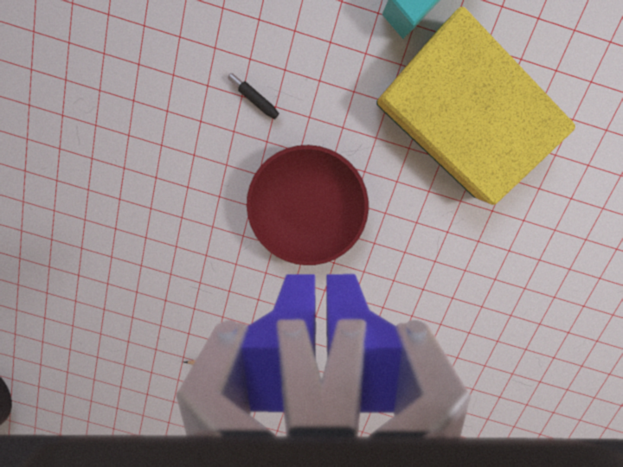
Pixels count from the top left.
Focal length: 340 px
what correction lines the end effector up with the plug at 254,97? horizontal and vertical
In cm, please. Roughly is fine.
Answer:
left: 5, up: 5
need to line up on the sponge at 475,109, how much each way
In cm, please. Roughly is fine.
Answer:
right: 10, up: 5
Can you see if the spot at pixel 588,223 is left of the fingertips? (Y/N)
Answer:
N
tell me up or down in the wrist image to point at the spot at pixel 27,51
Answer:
up
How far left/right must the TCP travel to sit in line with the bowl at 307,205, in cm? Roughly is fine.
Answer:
left: 1
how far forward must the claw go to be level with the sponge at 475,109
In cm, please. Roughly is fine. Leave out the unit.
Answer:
14
